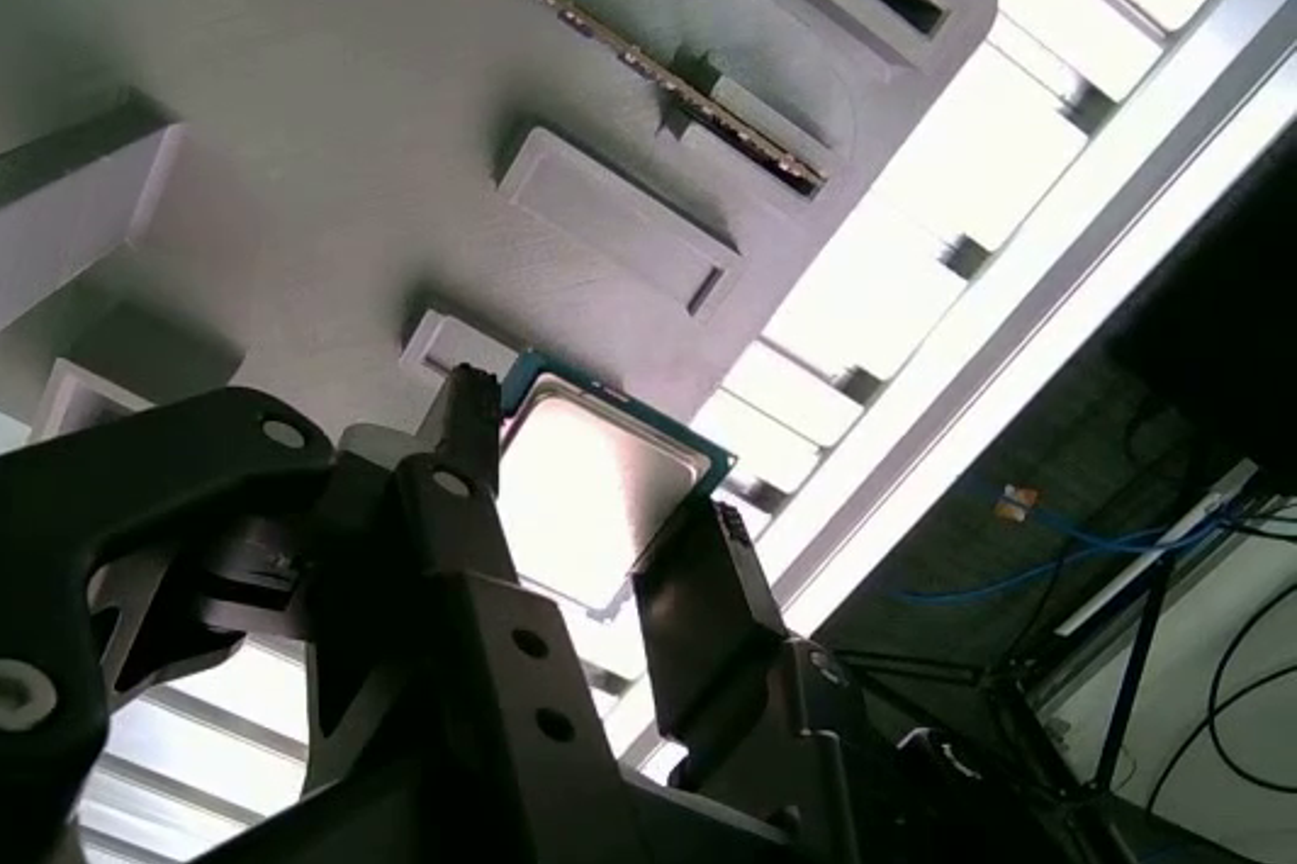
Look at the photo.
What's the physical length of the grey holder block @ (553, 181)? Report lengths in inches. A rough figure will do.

2 inches

